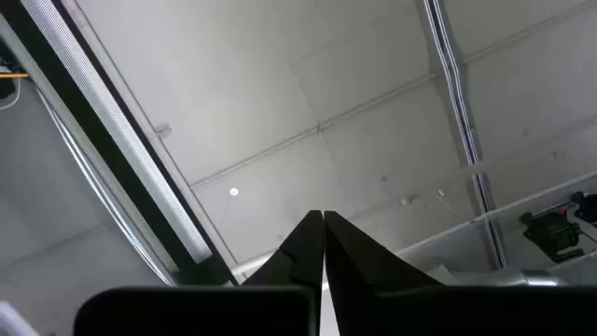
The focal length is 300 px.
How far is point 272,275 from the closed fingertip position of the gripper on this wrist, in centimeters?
4.9

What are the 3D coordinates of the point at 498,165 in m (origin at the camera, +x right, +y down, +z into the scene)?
(1.156, -0.029, 1.716)

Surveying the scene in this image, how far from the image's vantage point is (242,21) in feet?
4.653

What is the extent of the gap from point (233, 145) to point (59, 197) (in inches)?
40.74

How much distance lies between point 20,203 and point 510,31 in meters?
2.707

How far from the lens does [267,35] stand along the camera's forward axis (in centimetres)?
144.5

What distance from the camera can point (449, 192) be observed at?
5.891 ft

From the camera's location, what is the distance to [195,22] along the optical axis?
141.4 cm

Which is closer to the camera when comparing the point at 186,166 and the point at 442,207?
the point at 186,166

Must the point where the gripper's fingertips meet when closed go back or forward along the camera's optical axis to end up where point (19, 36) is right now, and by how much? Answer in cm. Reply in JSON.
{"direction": "forward", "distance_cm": 67.6}

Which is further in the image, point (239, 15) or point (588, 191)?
point (588, 191)

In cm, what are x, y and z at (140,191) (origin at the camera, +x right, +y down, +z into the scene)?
(-51.0, 6.9, 97.9)

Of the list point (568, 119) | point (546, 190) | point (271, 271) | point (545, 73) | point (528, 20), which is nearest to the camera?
point (271, 271)

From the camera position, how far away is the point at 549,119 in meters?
1.595

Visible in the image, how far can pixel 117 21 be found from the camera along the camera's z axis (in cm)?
138.8

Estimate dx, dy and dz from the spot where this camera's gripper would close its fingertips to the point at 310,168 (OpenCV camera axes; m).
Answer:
(0.063, -0.031, 1.590)

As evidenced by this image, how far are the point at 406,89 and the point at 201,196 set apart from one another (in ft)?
4.141

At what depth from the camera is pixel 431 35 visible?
4.785 ft

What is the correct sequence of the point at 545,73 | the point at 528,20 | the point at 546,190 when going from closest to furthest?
the point at 528,20, the point at 545,73, the point at 546,190

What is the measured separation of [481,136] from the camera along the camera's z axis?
5.357 feet

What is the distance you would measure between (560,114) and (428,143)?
0.687 meters

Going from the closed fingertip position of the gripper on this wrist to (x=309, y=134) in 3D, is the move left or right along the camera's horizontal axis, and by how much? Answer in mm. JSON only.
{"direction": "right", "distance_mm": 55}

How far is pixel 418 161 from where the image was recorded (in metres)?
1.709

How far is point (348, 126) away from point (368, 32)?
0.467m

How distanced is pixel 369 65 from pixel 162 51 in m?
1.016

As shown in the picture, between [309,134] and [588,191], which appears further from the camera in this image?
[588,191]

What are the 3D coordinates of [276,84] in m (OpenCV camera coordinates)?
(-0.103, -0.436, 1.527)
